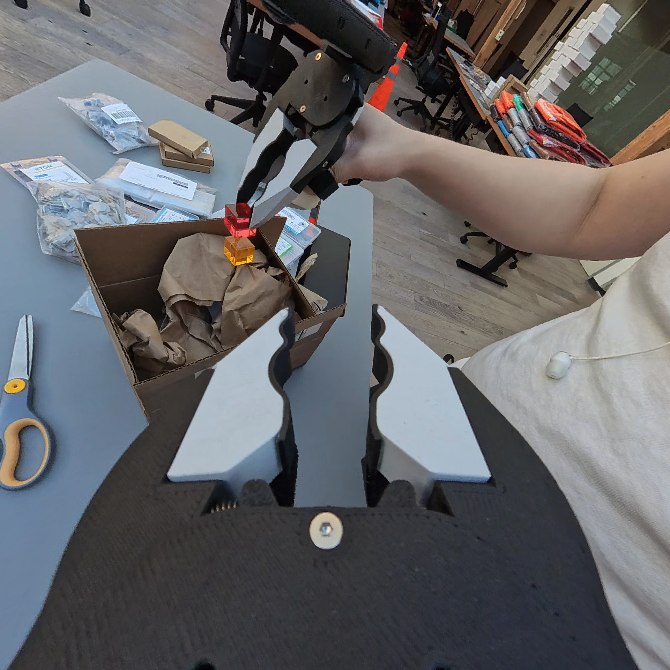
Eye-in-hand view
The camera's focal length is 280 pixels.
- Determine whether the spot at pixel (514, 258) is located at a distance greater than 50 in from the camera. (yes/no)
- Yes.
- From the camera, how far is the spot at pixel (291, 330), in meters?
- Roughly 0.127 m.
